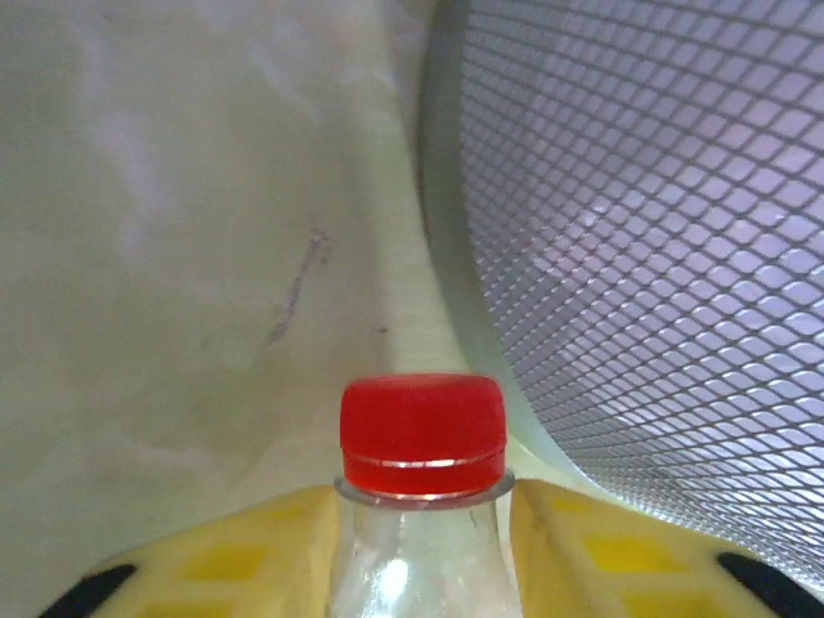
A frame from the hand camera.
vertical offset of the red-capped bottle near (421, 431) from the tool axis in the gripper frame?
up 2.4 cm
